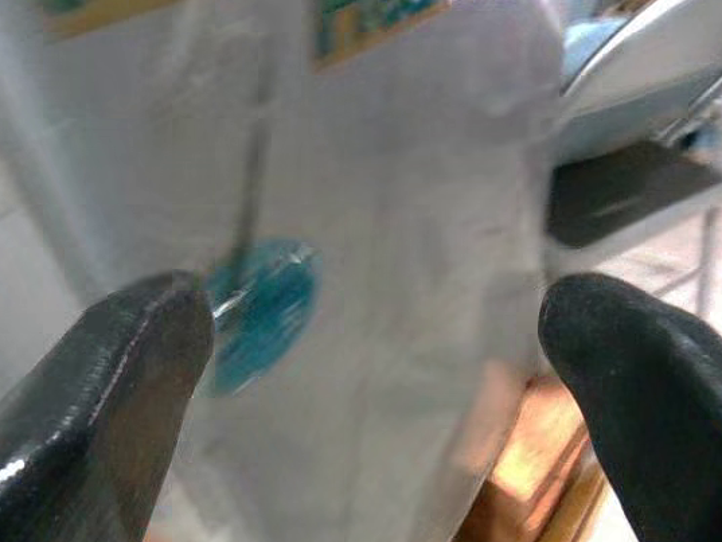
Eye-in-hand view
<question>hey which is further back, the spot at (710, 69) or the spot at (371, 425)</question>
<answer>spot at (710, 69)</answer>
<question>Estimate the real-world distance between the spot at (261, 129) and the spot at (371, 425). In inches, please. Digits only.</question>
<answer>8.8</answer>
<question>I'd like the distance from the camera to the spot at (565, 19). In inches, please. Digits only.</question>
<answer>17.3</answer>
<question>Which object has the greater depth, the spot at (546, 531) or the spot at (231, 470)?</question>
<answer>spot at (546, 531)</answer>
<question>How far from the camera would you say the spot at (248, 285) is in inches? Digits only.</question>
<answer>8.6</answer>
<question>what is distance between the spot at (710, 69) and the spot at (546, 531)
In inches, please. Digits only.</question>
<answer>27.0</answer>
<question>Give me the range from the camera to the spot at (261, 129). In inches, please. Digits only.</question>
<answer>7.8</answer>
